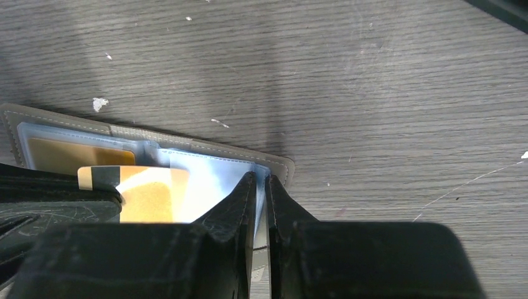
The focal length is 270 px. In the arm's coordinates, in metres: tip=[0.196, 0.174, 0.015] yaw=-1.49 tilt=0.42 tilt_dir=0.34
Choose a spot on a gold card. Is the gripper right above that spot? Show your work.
Gold card: at (59, 157)
Where the gripper would land: (261, 174)
Offset right in the picture ≈ -0.115 m
Offset up in the picture ≈ 0.010 m
Picture right, in the arm's axes = (cos(yaw), sin(yaw)) = (cos(-1.49), sin(-1.49)) = (0.081, -0.997)
Picture up, in the arm's axes = (-sin(yaw), cos(yaw)) = (0.997, 0.081)
Move = offset right * picture right + offset up * picture up = -0.115 * (0.081, -0.997) + 0.010 * (0.997, 0.081) = (0.001, 0.115) m
Target = tip + move = (0.196, 0.174) + (0.001, 0.115) = (0.197, 0.289) m
Distance to move = sqrt(0.001^2 + 0.115^2) = 0.115 m
Lined up (within 0.02 m)? 0.115 >= 0.02, so no
